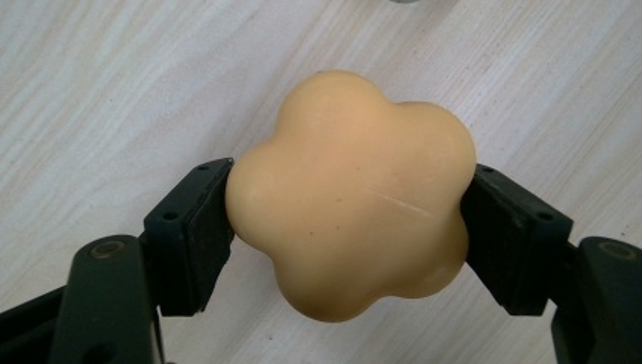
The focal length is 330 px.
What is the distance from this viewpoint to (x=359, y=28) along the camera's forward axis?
159 millimetres

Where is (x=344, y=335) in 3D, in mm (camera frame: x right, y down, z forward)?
(12, 78, 168)

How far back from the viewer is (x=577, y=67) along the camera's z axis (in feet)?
0.556

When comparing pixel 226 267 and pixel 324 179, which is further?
pixel 226 267

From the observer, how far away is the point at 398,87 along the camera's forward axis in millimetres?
162

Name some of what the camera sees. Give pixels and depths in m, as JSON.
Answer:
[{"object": "pale wood-grain table", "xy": [114, 84], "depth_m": 0.152}, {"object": "orange lobed soap", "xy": [352, 193], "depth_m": 0.078}]

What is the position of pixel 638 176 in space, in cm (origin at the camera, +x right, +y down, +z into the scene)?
(17.1, -0.3, 17.6)

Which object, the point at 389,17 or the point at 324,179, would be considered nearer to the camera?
the point at 324,179

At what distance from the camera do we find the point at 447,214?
0.271ft

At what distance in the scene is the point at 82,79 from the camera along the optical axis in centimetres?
15.0

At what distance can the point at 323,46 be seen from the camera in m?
0.158

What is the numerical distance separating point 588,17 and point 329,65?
0.137 metres

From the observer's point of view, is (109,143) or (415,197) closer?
(415,197)

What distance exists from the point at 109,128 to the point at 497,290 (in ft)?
0.550

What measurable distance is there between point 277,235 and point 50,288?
5.72 inches

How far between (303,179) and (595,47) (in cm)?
18.6

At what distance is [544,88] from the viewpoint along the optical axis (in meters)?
0.168

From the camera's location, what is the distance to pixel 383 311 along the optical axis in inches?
6.64
